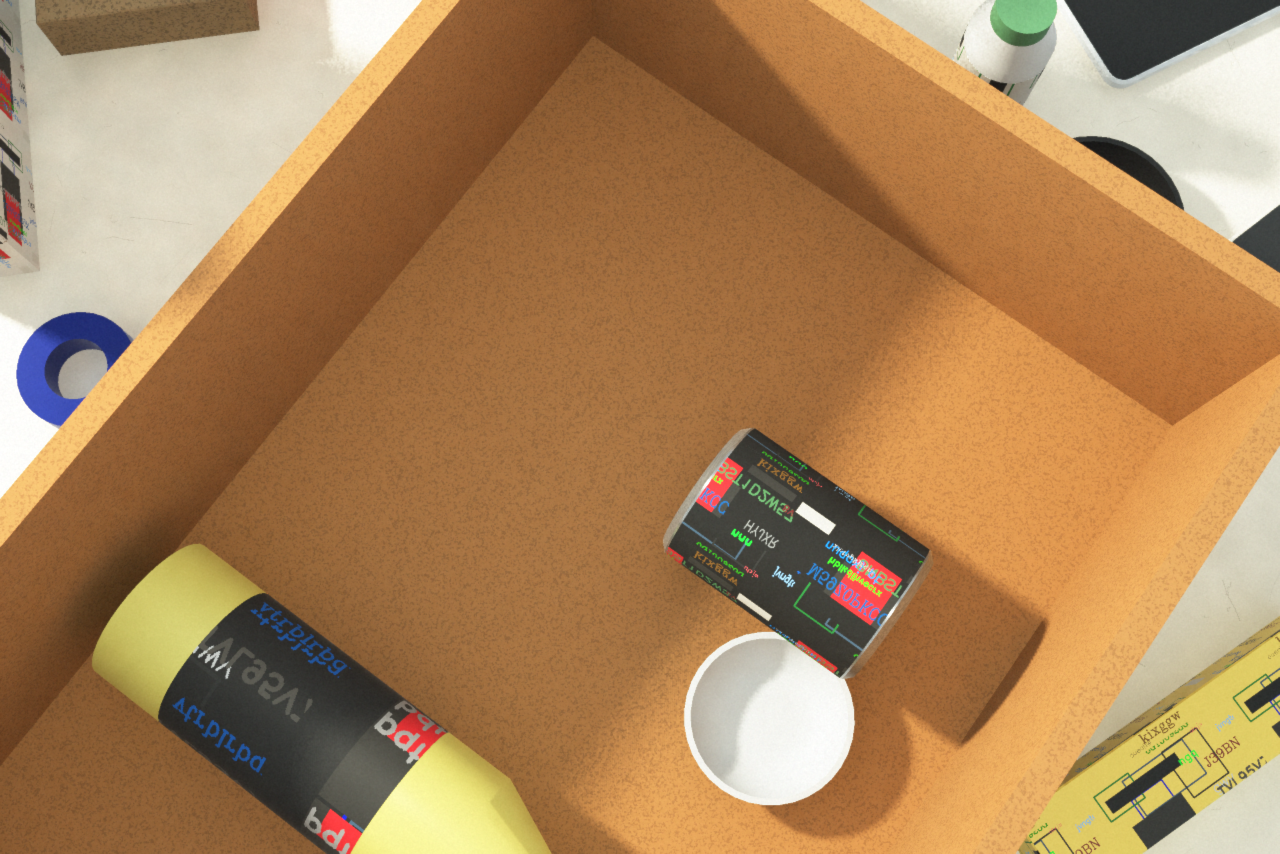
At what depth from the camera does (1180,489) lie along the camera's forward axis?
654mm

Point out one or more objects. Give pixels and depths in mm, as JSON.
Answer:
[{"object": "bottle", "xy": [1009, 44], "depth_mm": 744}]

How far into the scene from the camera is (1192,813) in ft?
2.29

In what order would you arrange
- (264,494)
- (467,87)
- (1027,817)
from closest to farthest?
(1027,817), (467,87), (264,494)

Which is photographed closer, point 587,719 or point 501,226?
point 587,719

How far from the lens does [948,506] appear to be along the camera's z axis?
76.8 cm

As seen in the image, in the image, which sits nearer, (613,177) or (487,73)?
(487,73)

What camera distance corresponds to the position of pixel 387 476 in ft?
2.53

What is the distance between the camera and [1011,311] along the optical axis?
785 mm

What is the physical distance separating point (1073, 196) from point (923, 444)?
173 mm

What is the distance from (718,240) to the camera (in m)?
0.80

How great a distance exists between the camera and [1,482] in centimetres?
77.1

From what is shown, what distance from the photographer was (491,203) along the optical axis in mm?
805

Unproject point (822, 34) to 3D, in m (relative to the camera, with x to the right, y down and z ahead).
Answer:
(0.081, -0.174, 0.667)

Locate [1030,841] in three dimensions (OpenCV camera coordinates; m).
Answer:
(0.181, 0.192, 0.695)

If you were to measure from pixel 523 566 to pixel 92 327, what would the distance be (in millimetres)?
253

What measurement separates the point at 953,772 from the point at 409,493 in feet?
0.99

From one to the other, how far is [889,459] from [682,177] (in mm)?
188
